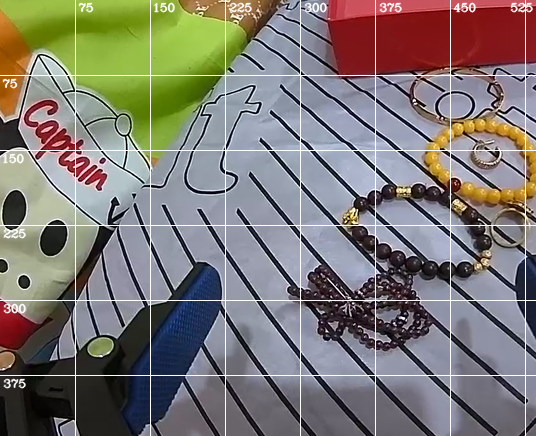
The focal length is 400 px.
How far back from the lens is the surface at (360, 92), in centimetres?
24.8 cm
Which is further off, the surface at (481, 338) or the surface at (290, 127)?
The surface at (290, 127)
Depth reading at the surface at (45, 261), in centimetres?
24.7 cm
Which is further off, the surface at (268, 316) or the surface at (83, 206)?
The surface at (83, 206)
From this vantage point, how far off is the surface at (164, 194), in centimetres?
25.0 cm
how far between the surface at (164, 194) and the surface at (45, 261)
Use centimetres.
10.6 cm
